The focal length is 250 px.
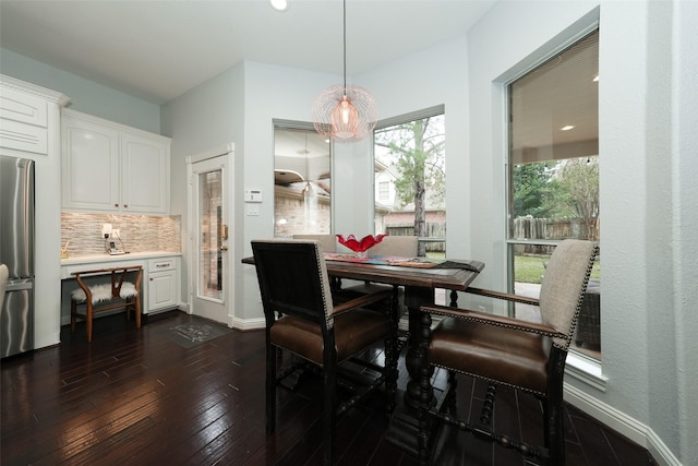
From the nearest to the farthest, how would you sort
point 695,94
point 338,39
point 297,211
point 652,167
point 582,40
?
point 695,94
point 652,167
point 582,40
point 338,39
point 297,211

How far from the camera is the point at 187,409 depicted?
1606mm

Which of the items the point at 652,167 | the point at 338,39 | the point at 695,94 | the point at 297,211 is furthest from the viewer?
the point at 297,211

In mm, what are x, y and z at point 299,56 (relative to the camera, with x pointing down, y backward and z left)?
(-2069, -2963, 581)

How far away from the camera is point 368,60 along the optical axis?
10.0 feet

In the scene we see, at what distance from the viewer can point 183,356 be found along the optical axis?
7.59 ft

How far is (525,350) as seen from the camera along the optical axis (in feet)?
3.59

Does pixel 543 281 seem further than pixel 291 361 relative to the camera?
No

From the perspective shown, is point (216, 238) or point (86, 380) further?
point (216, 238)

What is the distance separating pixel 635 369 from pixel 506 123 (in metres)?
2.02

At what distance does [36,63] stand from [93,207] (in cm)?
176

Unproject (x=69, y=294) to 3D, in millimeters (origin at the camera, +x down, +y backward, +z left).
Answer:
(755, -3127, 3457)

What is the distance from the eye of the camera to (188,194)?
140 inches

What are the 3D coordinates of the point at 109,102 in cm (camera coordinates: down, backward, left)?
(-183, -354, 335)

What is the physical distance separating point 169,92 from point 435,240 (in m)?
4.23

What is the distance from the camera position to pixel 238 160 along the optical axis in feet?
9.95

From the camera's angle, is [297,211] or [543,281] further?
[297,211]

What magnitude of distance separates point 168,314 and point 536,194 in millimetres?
4522

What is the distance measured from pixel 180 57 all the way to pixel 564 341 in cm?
419

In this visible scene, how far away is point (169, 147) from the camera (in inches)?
150

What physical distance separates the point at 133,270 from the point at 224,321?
1405 millimetres

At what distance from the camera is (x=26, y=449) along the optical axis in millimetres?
1309

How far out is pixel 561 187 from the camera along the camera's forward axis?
6.39 feet
